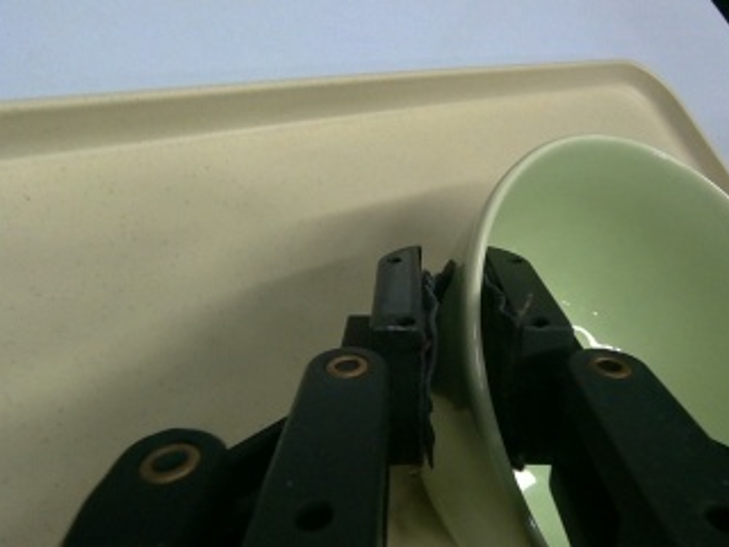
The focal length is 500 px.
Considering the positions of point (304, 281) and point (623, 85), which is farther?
point (623, 85)

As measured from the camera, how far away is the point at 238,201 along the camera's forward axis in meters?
0.143

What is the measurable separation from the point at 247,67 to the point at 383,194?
6.3 cm

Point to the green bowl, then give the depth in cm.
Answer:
(650, 274), 17.3 cm

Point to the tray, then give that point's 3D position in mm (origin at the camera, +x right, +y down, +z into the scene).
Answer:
(149, 229), at (-54, -11, 130)

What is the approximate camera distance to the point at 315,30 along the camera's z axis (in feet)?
0.624

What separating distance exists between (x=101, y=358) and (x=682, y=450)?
11.2cm

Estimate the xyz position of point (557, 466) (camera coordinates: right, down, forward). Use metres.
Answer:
(0.030, 0.030, 0.075)

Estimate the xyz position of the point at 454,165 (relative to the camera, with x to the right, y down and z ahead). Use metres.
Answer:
(0.034, -0.041, 0.184)

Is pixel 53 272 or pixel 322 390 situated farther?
pixel 53 272

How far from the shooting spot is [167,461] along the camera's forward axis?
0.062 metres

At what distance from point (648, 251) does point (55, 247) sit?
181mm

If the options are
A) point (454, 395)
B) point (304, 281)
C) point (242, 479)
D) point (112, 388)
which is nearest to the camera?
point (242, 479)

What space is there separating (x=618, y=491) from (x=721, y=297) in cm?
14.8

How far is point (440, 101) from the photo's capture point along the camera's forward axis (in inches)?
7.68

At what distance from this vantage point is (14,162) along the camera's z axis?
0.124 metres

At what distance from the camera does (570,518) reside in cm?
6.8

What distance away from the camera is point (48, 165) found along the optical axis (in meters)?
0.127

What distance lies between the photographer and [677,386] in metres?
0.171
